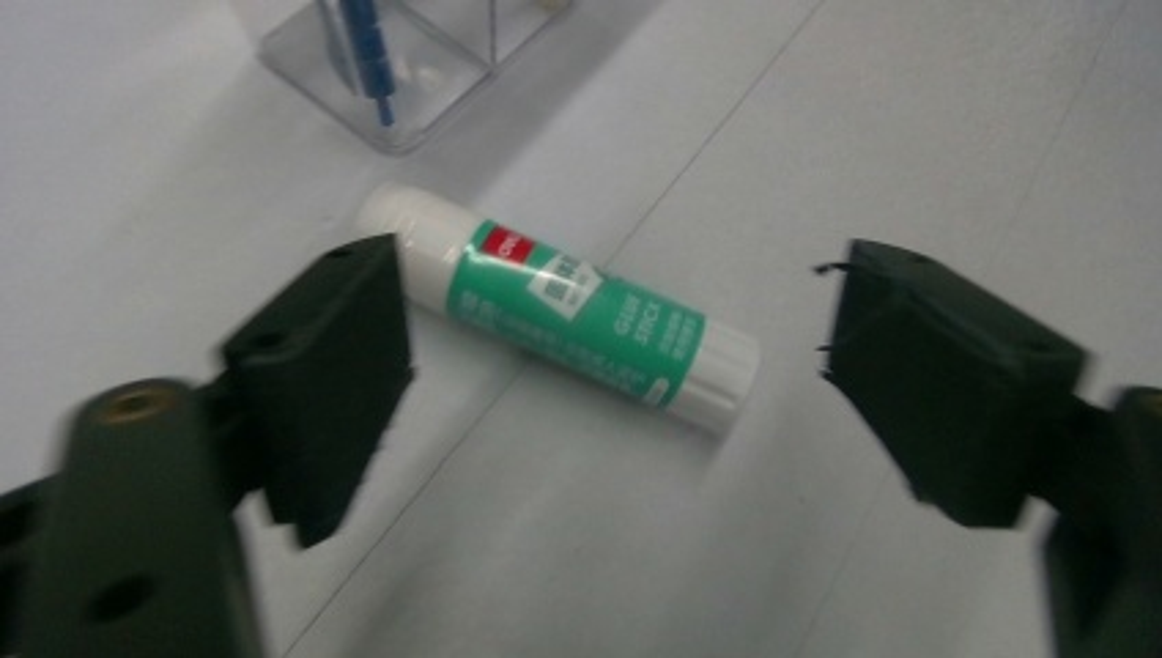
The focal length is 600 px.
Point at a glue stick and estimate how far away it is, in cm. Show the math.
Position in the image: (489, 278)
Edges: (359, 220), (746, 390)
Apparent span = sqrt((746 - 359)^2 + (390 - 220)^2) = 423 px
Real span ≈ 9.7 cm
Distance from the camera = focal length * real span / apparent span = 600 * 9.7 / 423 = 13.8 cm
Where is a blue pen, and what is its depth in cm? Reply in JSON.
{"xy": [365, 47], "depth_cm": 14.4}
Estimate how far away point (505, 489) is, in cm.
14.2
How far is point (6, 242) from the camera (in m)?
0.148
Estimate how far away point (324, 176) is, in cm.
16.4
